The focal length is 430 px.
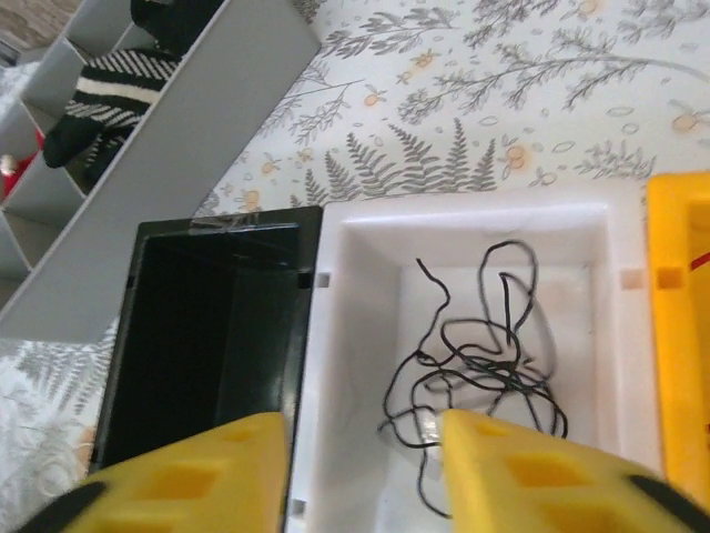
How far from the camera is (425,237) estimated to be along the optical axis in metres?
0.19

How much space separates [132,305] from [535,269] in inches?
8.35

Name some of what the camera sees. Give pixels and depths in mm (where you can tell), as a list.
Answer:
- white bin (466, 210): 166 mm
- yellow bin (679, 333): 127 mm
- black cable (477, 361)
- black bin (222, 229): 216 mm

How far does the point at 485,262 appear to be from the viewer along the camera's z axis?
0.22 meters

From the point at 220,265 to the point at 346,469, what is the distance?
0.15m

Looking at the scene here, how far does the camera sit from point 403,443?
8.92 inches

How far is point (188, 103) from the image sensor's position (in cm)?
27.6

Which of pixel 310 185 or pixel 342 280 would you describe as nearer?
pixel 342 280

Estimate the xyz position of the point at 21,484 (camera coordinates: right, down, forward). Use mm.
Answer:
(-276, 179, 352)

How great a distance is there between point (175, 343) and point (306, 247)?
11.8 cm

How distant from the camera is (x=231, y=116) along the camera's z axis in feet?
1.00

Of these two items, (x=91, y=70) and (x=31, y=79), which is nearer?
(x=91, y=70)

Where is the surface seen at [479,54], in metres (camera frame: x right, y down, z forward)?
(0.075, -0.131, 0.267)

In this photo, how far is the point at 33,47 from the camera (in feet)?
1.84

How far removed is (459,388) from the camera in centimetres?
22.3

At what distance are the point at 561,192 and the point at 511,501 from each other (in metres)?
0.12

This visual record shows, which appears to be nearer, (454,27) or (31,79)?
(454,27)

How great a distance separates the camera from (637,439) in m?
0.13
